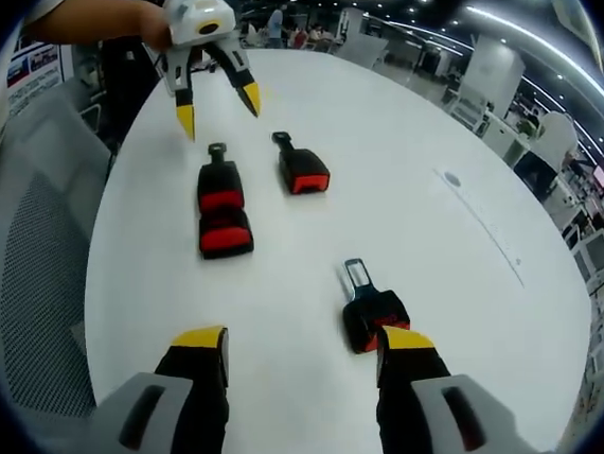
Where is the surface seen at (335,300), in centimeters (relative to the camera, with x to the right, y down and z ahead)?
(3.3, 7.1, 20.7)

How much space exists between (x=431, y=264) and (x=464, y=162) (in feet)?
1.57

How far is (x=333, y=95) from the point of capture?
1.865ft

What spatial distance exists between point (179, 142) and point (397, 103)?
738 mm

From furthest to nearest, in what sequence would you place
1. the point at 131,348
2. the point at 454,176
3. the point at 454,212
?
the point at 454,176
the point at 454,212
the point at 131,348

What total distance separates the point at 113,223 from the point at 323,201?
28.2 cm

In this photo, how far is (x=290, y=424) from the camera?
126 millimetres

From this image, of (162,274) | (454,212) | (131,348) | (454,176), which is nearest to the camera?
(131,348)

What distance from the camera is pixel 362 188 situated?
32.6 cm

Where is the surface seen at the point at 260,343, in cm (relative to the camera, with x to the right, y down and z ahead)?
(-3.5, 9.8, 16.9)

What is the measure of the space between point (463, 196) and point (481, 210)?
2.24 inches

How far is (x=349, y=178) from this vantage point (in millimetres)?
334

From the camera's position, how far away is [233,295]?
19.3cm

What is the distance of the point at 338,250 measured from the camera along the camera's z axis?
0.25m

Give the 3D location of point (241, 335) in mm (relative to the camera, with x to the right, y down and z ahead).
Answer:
(-51, 92, 170)

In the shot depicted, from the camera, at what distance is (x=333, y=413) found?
13.7 centimetres

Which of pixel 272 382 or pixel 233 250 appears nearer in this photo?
pixel 272 382

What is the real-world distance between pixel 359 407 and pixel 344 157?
1.162ft

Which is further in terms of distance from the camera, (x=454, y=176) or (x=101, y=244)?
(x=454, y=176)

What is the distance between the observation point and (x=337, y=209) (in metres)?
0.29

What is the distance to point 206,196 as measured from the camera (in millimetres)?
221

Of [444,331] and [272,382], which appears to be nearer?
[272,382]

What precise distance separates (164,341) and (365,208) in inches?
11.10
